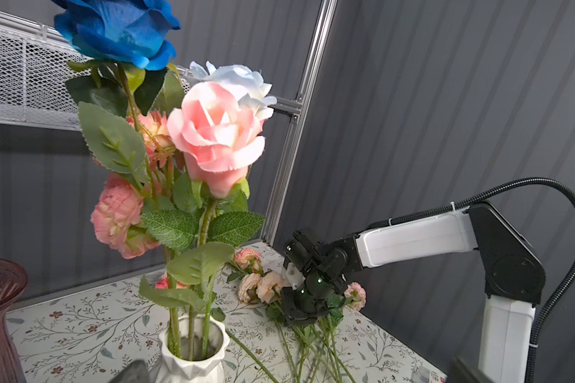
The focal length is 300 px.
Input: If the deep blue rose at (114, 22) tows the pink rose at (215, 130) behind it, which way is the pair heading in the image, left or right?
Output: left
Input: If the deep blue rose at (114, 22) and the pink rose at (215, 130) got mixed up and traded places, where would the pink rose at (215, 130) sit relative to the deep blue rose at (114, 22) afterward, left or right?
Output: left
